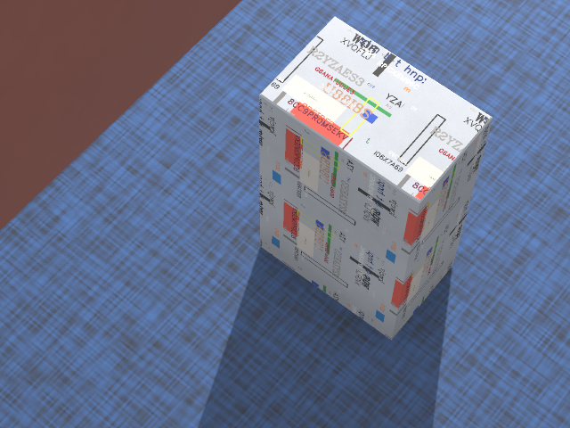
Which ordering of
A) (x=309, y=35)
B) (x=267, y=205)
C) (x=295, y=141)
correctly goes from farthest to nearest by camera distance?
(x=309, y=35) > (x=267, y=205) > (x=295, y=141)

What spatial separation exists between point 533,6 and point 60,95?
0.37m

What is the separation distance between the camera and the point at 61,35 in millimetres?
998

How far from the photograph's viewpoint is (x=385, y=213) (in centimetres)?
67.1

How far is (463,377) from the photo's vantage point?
772 millimetres

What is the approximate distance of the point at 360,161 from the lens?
650 millimetres

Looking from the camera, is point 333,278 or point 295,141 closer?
point 295,141

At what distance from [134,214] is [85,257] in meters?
0.04

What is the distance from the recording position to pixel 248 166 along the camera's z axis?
83.6 cm

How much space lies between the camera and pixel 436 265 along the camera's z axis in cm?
76.3

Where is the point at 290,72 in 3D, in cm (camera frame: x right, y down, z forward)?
(0.3, -6.9, 67.3)

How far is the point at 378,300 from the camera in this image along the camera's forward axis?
75.4cm

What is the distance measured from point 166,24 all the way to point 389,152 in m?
0.51

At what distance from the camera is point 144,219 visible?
817 millimetres

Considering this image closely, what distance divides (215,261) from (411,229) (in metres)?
0.17

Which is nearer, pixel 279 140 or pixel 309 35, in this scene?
pixel 279 140

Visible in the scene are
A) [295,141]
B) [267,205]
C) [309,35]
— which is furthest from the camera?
[309,35]

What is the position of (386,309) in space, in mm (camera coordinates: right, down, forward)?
(56, 53, 755)

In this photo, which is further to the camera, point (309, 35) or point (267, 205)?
point (309, 35)

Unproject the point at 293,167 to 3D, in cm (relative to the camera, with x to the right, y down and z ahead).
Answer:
(0.4, -2.4, 70.1)

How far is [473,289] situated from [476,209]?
53 mm

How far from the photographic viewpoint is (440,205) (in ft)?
2.23

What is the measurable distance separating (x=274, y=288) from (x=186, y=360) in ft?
0.22
